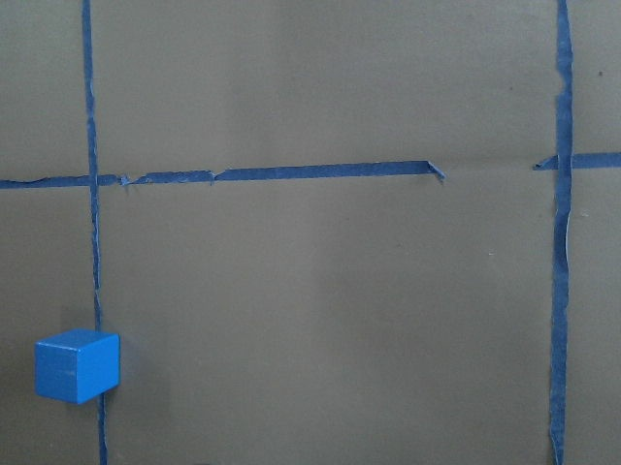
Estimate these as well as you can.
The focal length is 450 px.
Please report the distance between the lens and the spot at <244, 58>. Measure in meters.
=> 0.37 meters.
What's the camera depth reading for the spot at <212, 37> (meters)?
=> 0.38 meters.
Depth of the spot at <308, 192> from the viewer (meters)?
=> 0.36 meters.
